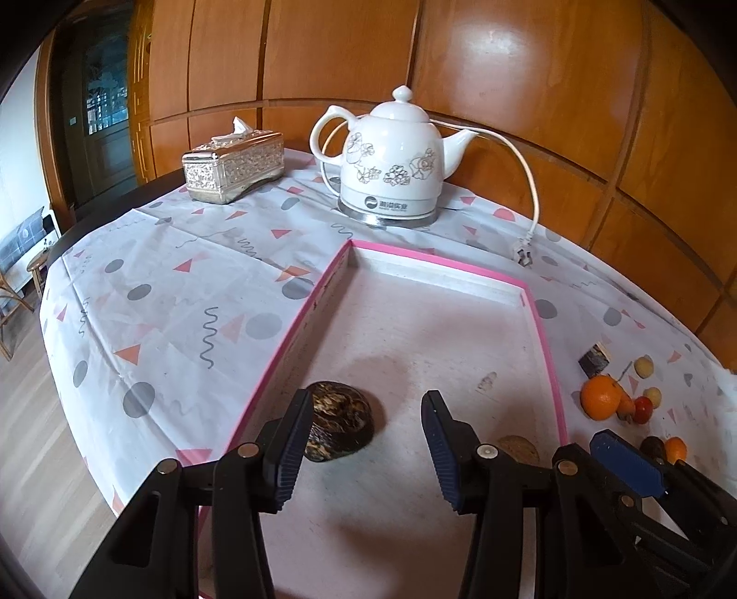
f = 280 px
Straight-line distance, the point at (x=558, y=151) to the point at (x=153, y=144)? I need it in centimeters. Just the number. 141
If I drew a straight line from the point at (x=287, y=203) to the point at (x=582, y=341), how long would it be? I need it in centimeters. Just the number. 44
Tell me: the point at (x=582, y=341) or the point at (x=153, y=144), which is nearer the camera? point at (x=582, y=341)
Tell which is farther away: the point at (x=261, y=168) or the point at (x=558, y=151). point at (x=261, y=168)
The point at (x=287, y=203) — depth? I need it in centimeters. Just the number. 40
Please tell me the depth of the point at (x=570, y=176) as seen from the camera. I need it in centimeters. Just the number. 33
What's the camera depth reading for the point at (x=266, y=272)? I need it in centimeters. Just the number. 27
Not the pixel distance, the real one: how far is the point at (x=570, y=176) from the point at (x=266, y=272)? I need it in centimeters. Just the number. 49
